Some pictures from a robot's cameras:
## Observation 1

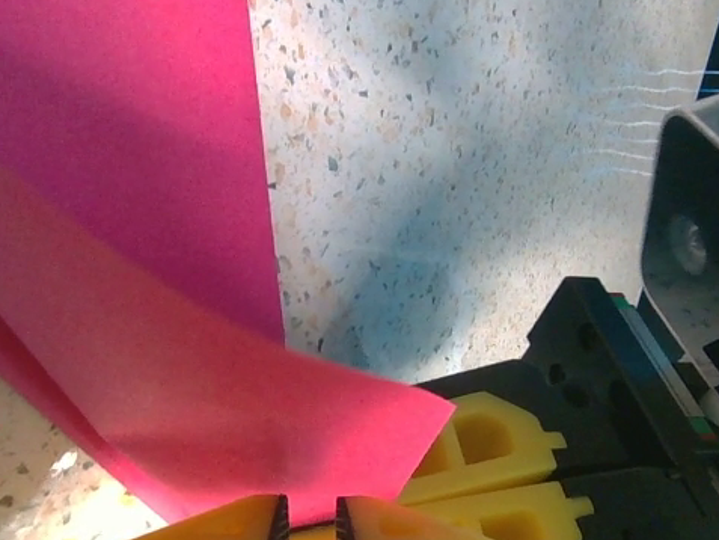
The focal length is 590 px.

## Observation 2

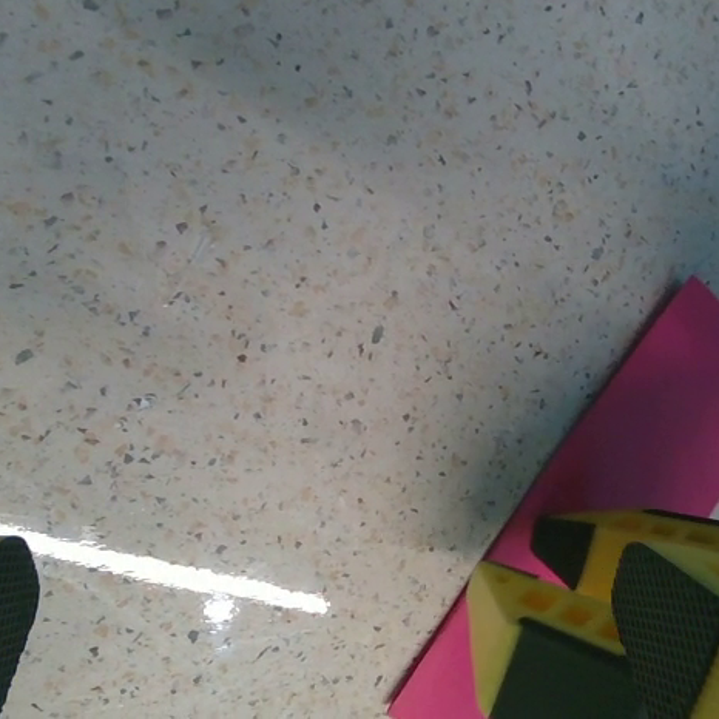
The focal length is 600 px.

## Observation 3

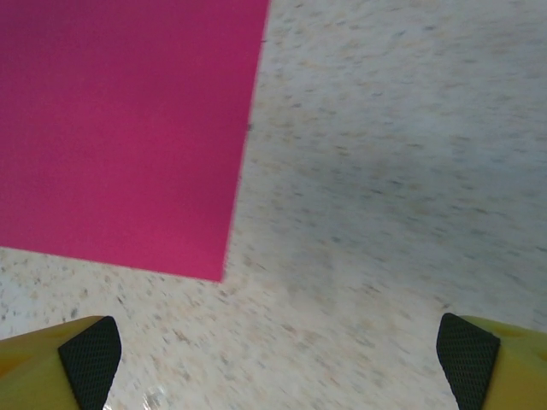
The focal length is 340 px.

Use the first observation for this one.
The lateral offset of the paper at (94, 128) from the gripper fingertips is 3 cm left.
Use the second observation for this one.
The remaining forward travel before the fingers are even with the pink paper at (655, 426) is 13 cm.
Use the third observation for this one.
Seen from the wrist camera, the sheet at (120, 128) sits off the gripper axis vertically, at 3 cm up.
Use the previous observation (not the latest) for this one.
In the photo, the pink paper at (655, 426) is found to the right of the gripper.
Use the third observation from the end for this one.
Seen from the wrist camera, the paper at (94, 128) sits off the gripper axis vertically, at 6 cm up.
